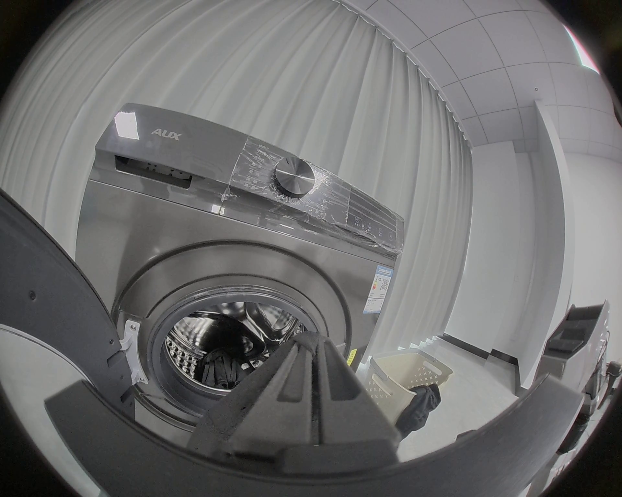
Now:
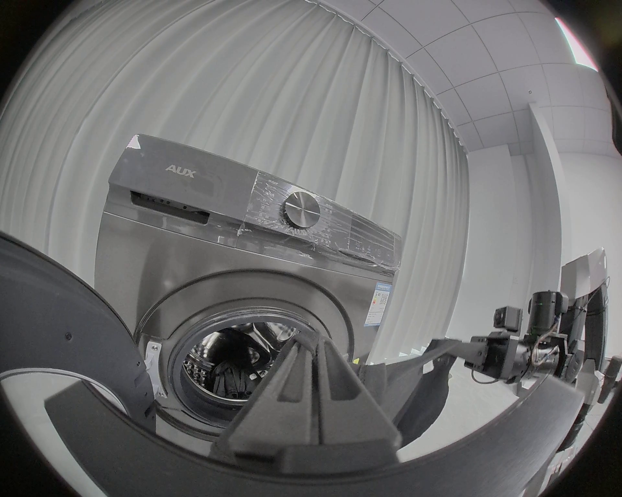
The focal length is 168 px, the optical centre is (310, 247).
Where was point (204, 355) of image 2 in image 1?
[196, 343]
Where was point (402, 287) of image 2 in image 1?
[403, 280]
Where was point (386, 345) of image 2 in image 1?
[385, 338]
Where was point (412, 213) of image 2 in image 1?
[414, 204]
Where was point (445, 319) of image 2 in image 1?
[445, 315]
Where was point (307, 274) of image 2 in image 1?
[301, 250]
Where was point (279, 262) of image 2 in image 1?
[268, 234]
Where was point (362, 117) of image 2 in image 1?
[364, 104]
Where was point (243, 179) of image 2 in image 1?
[231, 142]
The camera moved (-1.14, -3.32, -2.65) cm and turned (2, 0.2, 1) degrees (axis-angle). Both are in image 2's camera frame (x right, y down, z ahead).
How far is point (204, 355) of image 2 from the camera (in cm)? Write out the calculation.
Match in image 1: (196, 343)
Lens distortion: too large to triangulate
Depth by eye: about 48.3 cm
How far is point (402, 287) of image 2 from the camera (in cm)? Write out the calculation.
Match in image 1: (403, 280)
Lens distortion: too large to triangulate
Depth by eye: about 108.4 cm
